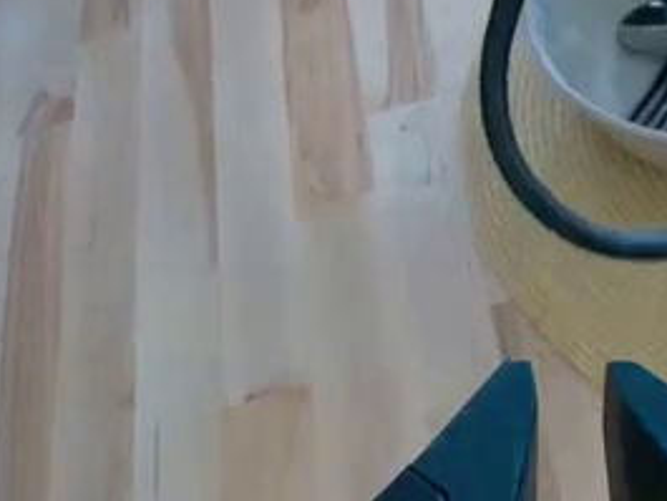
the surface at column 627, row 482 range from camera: 87 millimeters
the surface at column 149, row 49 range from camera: 539 millimeters
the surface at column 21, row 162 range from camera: 532 millimeters
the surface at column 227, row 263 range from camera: 436 millimeters
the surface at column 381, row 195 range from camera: 419 millimeters
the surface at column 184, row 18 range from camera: 540 millimeters
